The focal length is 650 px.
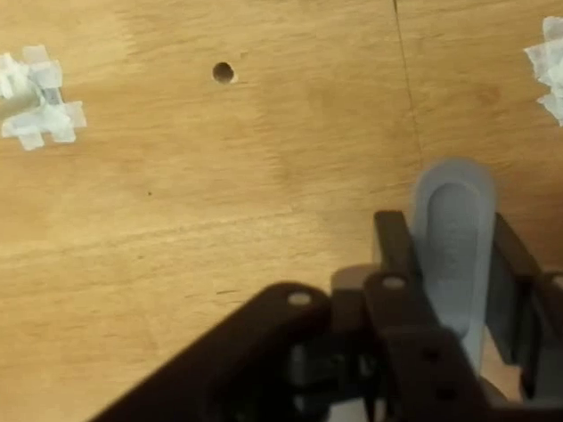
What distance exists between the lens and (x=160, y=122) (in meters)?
0.307

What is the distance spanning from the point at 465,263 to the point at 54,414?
324 mm

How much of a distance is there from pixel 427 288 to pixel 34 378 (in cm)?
31.1

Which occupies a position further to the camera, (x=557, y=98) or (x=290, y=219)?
(x=290, y=219)

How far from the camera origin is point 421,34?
0.258 meters

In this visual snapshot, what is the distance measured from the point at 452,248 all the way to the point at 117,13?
0.668ft

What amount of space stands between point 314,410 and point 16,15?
258 mm

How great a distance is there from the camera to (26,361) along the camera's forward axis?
0.393 meters

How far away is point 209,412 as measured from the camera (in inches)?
3.71

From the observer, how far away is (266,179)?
30.3cm

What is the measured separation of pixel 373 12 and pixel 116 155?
5.60 inches

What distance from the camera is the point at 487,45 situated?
0.829 ft

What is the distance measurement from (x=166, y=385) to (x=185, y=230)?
9.06 inches

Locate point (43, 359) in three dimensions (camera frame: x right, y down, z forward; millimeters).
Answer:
(-136, 85, 388)

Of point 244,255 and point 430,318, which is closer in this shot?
point 430,318

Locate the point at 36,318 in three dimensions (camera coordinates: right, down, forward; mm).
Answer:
(-136, 60, 377)

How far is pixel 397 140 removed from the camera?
0.278 m

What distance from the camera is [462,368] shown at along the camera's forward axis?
9.4 centimetres

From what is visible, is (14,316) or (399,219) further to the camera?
(14,316)

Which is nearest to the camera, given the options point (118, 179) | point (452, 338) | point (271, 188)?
point (452, 338)

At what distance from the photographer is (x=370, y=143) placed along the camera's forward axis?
283mm

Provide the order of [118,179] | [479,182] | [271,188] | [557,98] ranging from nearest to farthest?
[479,182]
[557,98]
[271,188]
[118,179]

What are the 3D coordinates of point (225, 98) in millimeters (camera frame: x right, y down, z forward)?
(-25, -51, 293)
